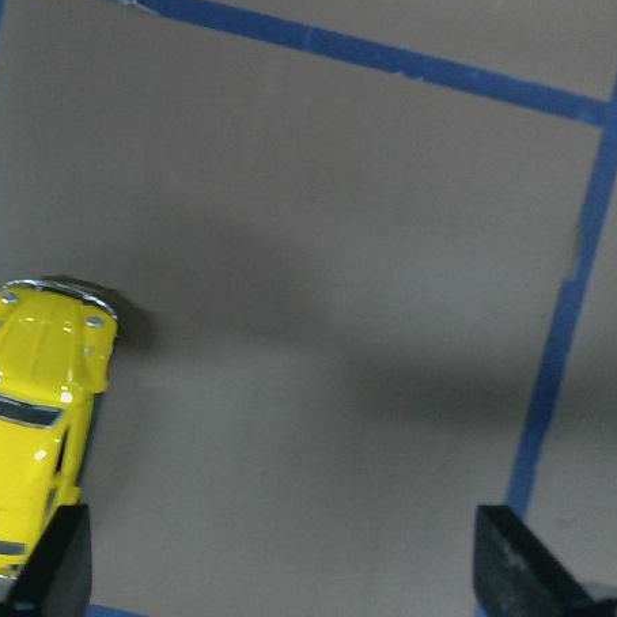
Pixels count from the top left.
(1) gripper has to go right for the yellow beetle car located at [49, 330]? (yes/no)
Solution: No.
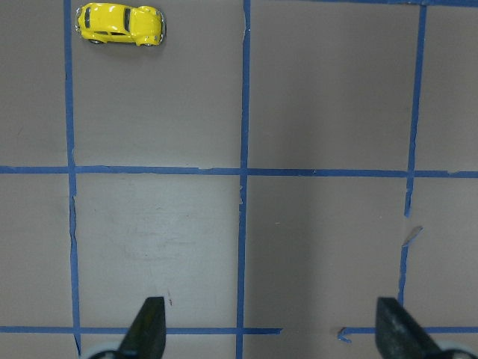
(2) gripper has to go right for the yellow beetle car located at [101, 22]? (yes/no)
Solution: No.
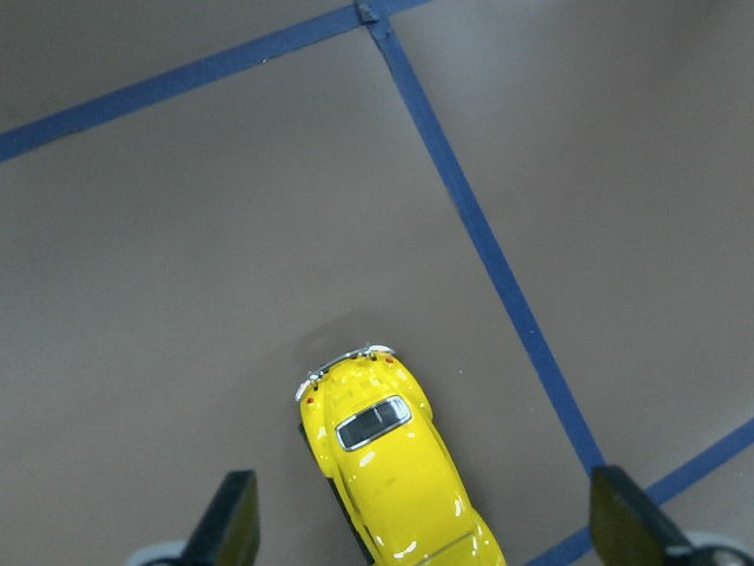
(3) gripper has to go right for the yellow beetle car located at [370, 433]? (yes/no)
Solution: No.
